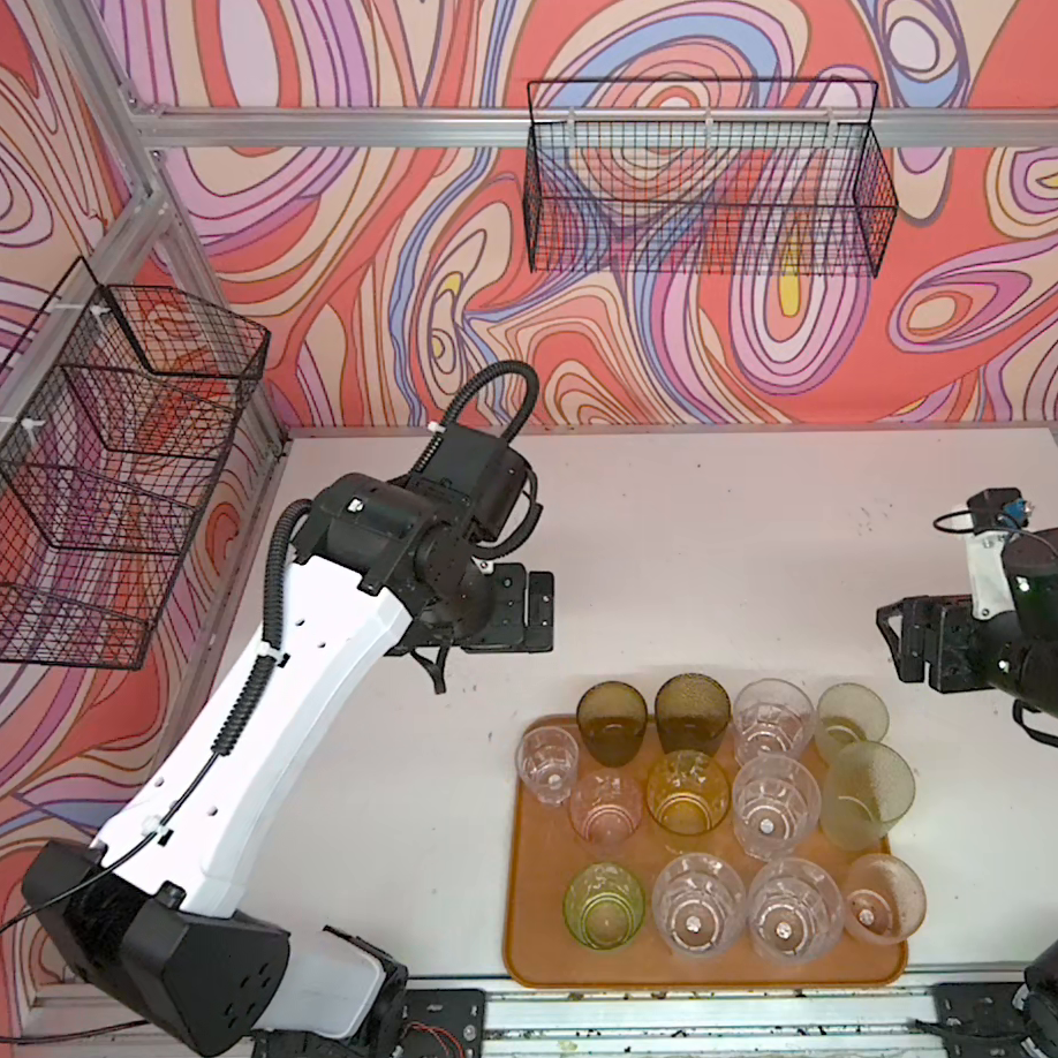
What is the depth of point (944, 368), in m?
1.197
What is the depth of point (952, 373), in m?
1.201
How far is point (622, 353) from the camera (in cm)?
117.9
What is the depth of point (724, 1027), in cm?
76.8
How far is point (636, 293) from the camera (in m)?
1.105
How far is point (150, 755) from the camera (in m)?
0.966
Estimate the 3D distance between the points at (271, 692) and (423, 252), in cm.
74.6
